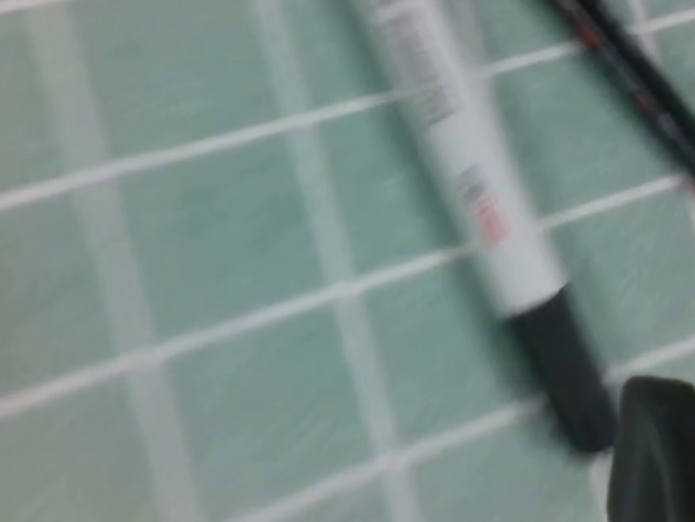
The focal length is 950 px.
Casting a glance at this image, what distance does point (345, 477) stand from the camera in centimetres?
20.6

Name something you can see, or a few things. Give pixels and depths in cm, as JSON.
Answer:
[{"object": "pen", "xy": [445, 126], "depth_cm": 21.2}]

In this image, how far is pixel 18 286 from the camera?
0.192 meters

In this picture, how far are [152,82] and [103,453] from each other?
0.257ft

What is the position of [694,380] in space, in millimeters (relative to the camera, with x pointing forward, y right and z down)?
(233, 83, 29)

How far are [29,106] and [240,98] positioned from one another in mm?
44

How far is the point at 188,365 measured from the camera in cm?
19.9

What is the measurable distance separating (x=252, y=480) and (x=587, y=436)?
0.250 ft

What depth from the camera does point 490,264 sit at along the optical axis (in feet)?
0.704

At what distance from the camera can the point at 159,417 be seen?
0.196 metres

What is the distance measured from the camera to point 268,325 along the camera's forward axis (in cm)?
20.4

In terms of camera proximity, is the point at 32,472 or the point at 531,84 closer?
the point at 32,472

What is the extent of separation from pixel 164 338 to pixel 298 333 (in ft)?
0.094

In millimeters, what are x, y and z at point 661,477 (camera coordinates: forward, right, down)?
(98, 32, 22)

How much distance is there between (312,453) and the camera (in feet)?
0.668

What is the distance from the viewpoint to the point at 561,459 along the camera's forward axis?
0.220 m
